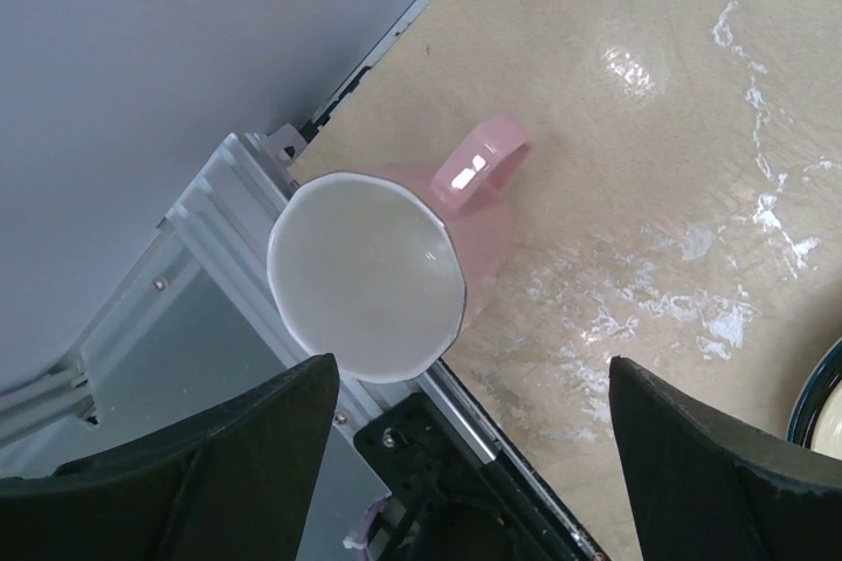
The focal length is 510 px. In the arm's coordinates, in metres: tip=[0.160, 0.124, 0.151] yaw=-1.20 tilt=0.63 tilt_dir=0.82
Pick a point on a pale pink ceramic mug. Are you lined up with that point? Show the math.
Pale pink ceramic mug: at (374, 234)
Going straight down, the gripper lands at: (560, 259)
Offset right in the picture ≈ -0.060 m
Offset up in the picture ≈ 0.027 m
Picture right, in the arm's axes = (cos(yaw), sin(yaw)) = (cos(-1.20), sin(-1.20)) = (0.362, -0.932)
Picture up, in the arm's axes = (-sin(yaw), cos(yaw)) = (0.932, 0.362)
Move = offset right × picture right + offset up × picture up = -0.060 × (0.362, -0.932) + 0.027 × (0.932, 0.362) = (0.003, 0.066) m
Target = tip + move = (0.160, 0.124) + (0.003, 0.066) = (0.163, 0.190) m
Distance to move = √(0.003² + 0.066²) = 0.066 m
Lined up (within 0.02 m)? 0.066 ≥ 0.02, so no
